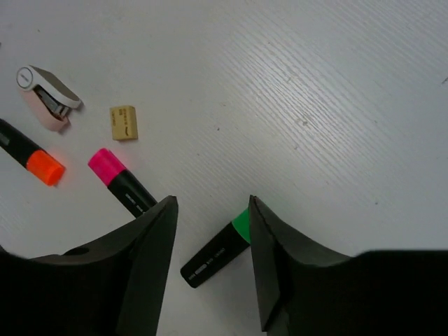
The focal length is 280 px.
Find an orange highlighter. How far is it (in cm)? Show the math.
Location: (26, 153)
Edge pixels: (19, 162), (34, 143)
Size in the image = √((34 − 19)² + (162 − 143)²) = 24 px
Real size ≈ 2.6 cm
Distance from the camera = focal length × real size ÷ size in the image = 280 × 2.6 ÷ 24 = 30.3 cm
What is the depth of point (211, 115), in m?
0.260
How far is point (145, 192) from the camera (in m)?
0.271
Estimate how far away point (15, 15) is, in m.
0.305
